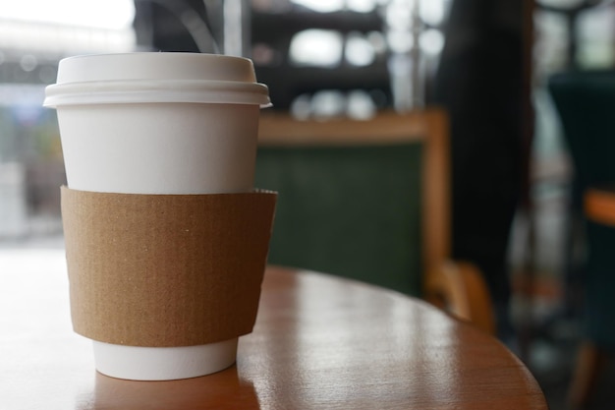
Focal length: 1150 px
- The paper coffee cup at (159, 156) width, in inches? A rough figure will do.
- Close to 3in.
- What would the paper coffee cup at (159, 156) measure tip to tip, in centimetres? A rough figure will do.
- It comes to about 13cm.
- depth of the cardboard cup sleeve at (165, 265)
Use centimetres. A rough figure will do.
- Looks like 46cm.
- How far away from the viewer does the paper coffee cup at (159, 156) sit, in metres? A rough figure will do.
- About 0.46m from the camera.
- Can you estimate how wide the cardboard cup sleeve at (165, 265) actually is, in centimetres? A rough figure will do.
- Approximately 8cm.
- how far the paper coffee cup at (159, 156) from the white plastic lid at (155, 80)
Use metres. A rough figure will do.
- Just about 0.03m.
